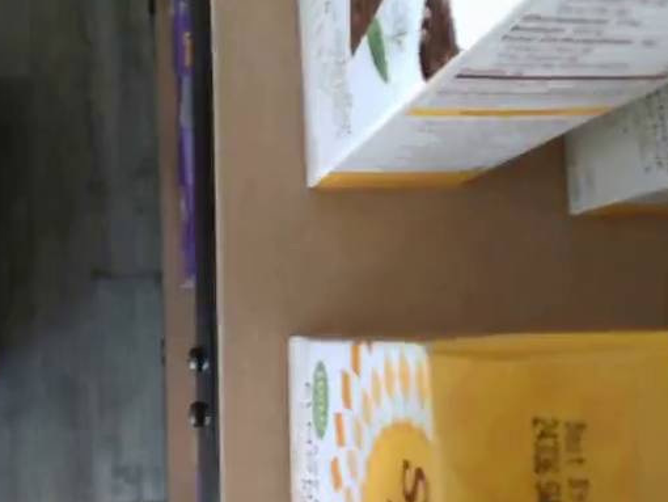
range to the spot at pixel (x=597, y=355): 12.9 centimeters.
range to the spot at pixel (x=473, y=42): 13.1 centimeters.
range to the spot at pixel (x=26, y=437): 91.6 centimeters.
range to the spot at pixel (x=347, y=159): 21.9 centimeters.
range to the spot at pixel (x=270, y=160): 26.1 centimeters.
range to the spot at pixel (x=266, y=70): 26.4 centimeters.
